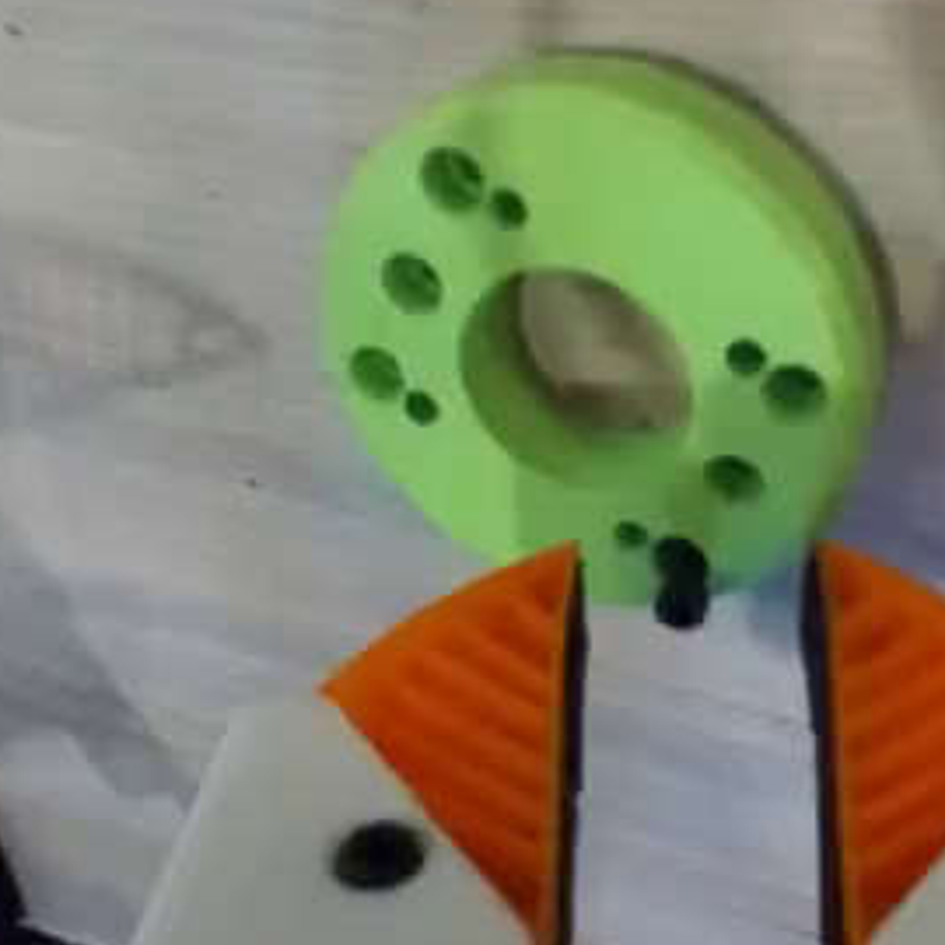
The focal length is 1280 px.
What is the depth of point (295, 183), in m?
0.216
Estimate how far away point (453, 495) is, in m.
0.218
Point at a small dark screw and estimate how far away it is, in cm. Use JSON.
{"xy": [677, 579], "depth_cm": 20.3}
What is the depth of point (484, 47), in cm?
19.3
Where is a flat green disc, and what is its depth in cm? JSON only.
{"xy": [575, 208], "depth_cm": 18.0}
